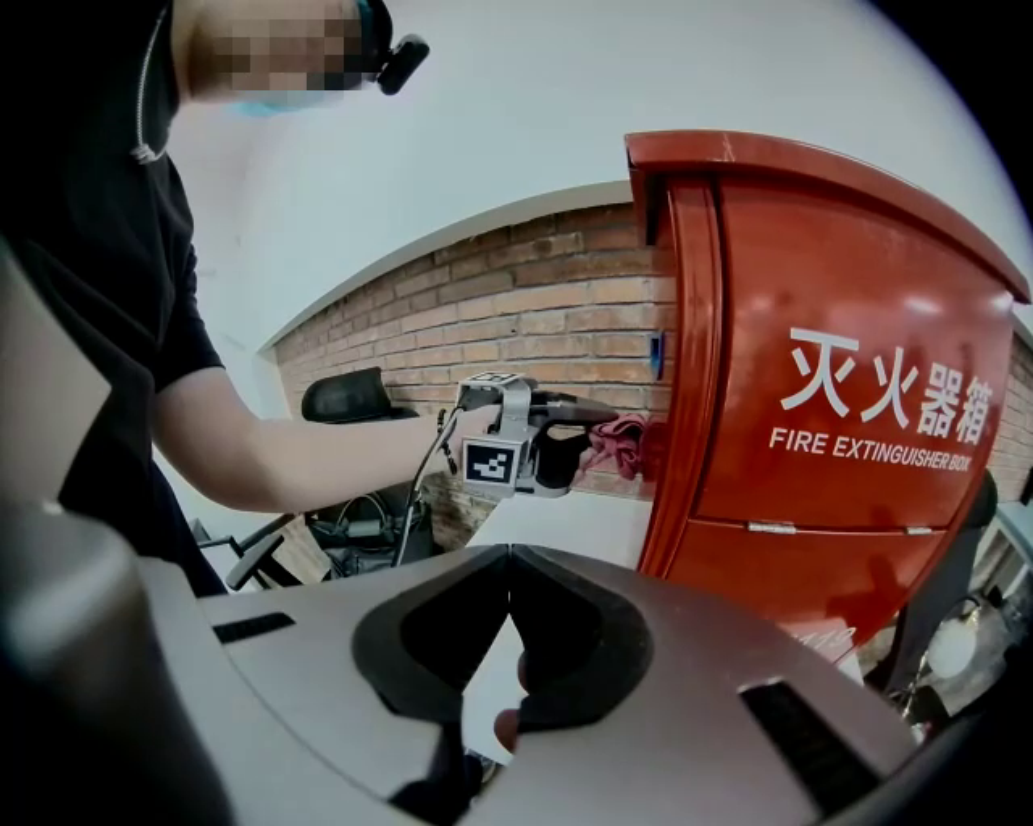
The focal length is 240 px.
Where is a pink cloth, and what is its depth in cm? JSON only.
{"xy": [618, 438], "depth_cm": 24.5}
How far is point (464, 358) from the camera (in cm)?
68.0
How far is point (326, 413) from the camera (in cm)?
74.5
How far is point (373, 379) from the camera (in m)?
0.740
